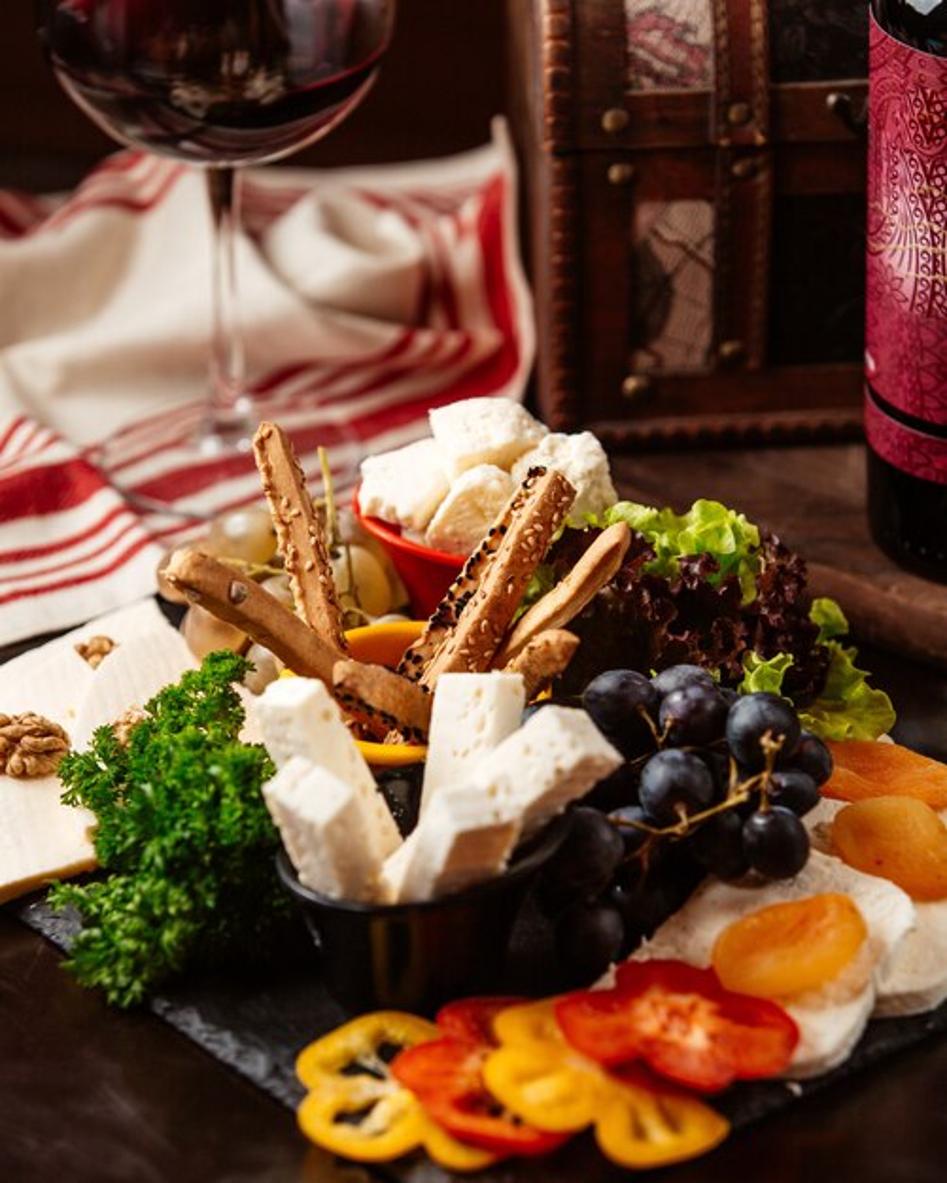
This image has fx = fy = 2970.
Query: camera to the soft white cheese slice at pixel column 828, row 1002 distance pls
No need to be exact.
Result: 0.75 m
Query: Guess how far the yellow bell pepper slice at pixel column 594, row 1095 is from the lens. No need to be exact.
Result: 0.72 m
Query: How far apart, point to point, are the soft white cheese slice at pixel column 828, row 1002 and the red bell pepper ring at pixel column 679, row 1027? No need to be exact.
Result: 0.04 m
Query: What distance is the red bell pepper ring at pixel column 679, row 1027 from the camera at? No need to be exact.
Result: 0.73 m
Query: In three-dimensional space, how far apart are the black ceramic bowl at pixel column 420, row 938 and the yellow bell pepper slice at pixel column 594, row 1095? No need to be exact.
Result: 0.06 m
